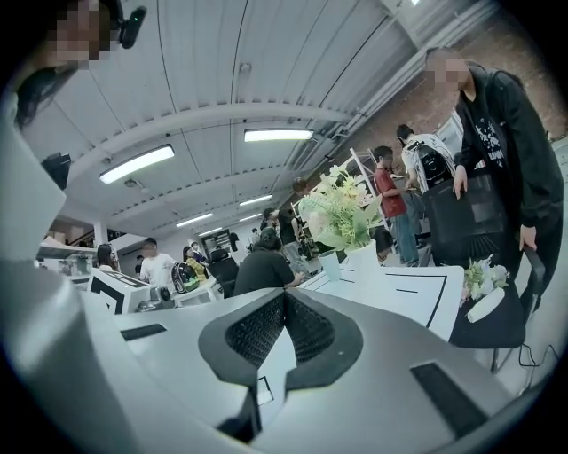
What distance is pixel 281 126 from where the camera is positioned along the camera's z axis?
2.119 m

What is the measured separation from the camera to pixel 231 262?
204.7cm

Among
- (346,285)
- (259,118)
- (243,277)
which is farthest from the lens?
(259,118)

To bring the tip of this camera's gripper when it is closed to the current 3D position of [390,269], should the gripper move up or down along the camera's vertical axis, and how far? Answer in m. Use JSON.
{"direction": "down", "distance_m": 0.116}

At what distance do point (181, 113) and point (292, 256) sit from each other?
2.531 metres

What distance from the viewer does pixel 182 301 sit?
1377 millimetres

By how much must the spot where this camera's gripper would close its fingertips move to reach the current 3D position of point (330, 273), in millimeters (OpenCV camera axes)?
(203, 165, 433)

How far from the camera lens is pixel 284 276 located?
101.6 cm

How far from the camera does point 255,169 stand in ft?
10.893

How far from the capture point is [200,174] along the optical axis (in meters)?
2.495

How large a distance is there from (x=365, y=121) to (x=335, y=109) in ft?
2.100

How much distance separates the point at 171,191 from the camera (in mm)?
2532

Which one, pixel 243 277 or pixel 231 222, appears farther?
pixel 231 222

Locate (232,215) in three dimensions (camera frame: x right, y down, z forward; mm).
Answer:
(-1811, -273, 4501)

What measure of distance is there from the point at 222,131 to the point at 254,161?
48.30 inches

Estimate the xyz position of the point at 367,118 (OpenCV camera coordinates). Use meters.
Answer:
(1.510, -1.906, 1.845)

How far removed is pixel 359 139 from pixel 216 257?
346.6 cm

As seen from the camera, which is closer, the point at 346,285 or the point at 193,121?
the point at 346,285

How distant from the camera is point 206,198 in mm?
3550

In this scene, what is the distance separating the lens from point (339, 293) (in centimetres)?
41.9

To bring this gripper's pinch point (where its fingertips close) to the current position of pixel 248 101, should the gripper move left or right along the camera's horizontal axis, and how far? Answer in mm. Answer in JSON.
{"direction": "left", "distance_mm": 474}

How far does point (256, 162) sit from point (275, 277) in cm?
281.5

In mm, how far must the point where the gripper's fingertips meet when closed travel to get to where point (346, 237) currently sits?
156

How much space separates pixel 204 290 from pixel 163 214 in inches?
128.05

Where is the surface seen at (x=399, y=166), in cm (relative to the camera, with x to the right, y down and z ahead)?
(180.8, -89.2, 163.9)

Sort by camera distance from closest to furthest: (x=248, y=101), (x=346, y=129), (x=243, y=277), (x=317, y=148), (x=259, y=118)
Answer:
(x=243, y=277)
(x=248, y=101)
(x=259, y=118)
(x=346, y=129)
(x=317, y=148)

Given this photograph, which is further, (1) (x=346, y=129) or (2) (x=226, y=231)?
(2) (x=226, y=231)
